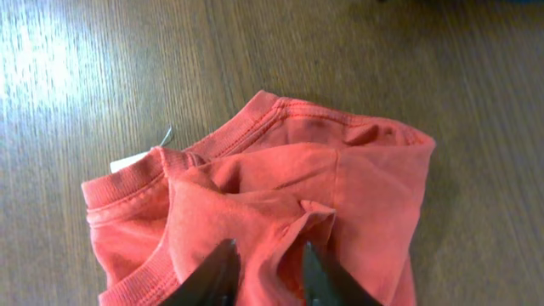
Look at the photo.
### hey, could you tell me where the ribbed collar is compared to the gripper's fingertips? i'd like x, y, z in inches, with the camera's axes being x forward, y right, z up.
(1.9, -2.9, 0.6)

